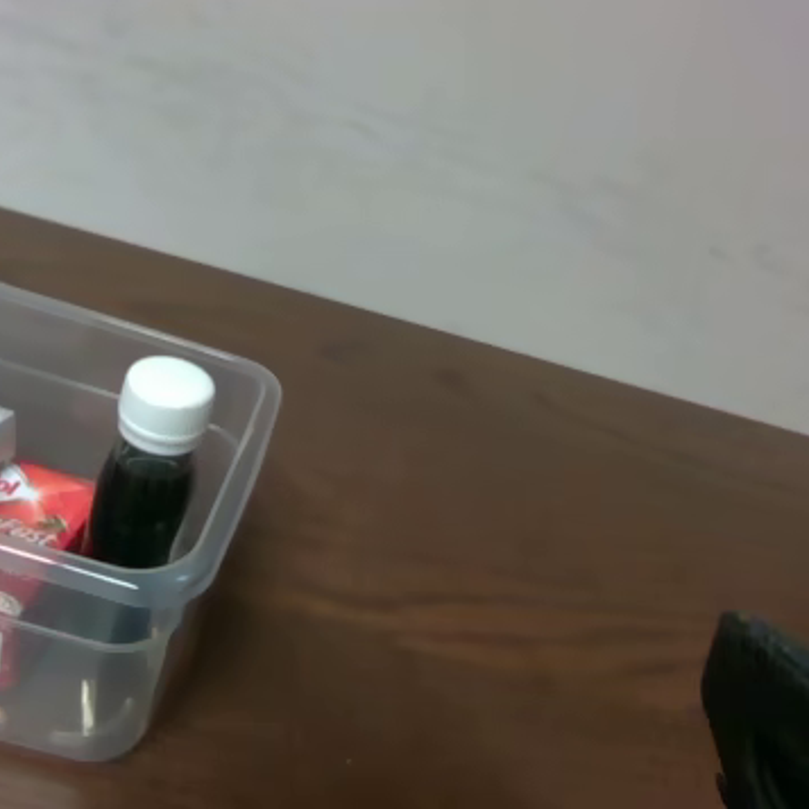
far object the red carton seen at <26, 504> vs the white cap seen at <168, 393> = The red carton.
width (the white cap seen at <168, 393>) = 28 millimeters.
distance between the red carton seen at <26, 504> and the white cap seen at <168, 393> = 89 millimeters.
